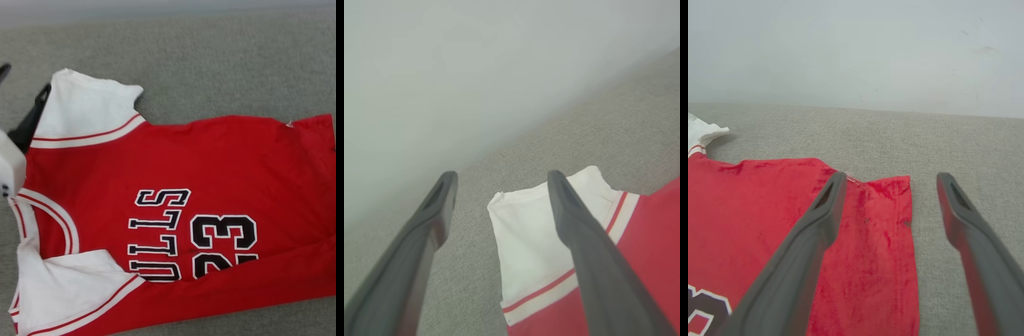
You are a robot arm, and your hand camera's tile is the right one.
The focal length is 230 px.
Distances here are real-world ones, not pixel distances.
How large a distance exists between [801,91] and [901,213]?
1.589 feet

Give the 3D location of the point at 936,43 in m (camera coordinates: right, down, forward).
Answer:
(0.164, -0.257, 0.441)

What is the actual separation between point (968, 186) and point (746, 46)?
57.4cm

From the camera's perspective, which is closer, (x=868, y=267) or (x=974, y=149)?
(x=868, y=267)

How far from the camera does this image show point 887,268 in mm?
182

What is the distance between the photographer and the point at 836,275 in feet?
0.575

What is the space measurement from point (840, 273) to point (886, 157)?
0.519 feet

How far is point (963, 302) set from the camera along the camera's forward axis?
0.162 meters

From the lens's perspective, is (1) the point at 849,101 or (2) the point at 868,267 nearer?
(2) the point at 868,267

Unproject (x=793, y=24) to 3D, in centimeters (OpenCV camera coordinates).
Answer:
(-13.1, -30.4, 49.1)

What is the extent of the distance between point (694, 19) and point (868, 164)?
56.2 cm

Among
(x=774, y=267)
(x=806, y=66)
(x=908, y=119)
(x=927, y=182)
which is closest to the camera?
(x=774, y=267)

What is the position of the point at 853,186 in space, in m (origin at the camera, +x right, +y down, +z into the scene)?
(-0.003, 0.018, 0.232)

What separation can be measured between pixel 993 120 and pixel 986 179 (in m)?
0.169

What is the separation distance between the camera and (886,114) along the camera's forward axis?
0.395m

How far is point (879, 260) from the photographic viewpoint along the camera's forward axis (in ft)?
0.614

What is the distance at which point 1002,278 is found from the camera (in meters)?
0.057

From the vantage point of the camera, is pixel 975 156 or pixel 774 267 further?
pixel 975 156

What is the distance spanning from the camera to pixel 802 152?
318 mm

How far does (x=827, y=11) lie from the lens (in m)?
0.458

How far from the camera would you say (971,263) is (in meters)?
0.067

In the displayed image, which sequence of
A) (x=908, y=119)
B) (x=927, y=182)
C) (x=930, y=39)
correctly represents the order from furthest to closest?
(x=930, y=39)
(x=908, y=119)
(x=927, y=182)

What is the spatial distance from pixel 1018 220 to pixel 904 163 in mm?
138
